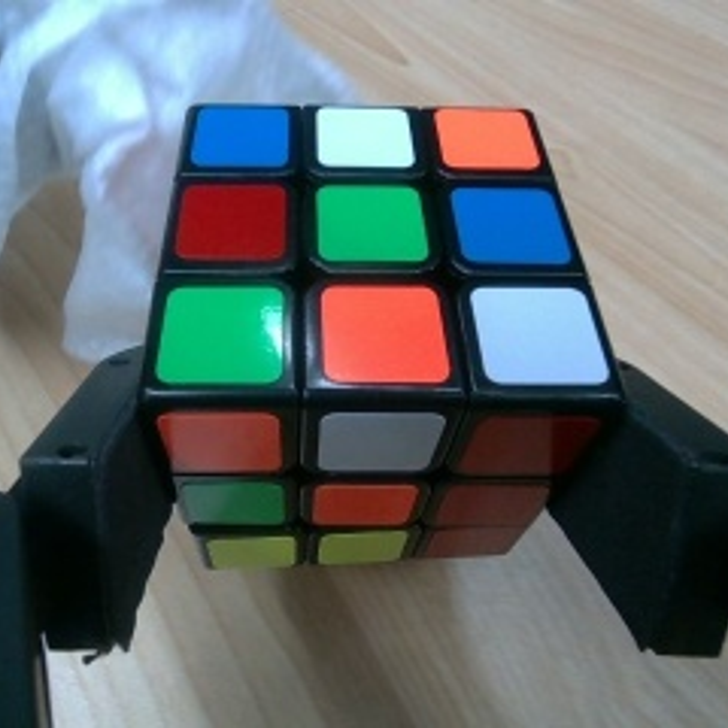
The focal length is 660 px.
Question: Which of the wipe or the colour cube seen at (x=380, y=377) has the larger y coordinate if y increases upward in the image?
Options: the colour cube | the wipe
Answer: the wipe

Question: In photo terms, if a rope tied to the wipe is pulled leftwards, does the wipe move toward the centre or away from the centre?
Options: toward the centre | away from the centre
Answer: away from the centre

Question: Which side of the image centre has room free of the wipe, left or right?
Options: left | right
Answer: right

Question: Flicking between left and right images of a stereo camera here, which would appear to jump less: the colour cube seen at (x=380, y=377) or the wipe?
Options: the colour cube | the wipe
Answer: the wipe

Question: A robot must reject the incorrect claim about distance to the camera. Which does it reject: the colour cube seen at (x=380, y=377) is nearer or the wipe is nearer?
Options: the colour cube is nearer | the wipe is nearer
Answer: the wipe is nearer

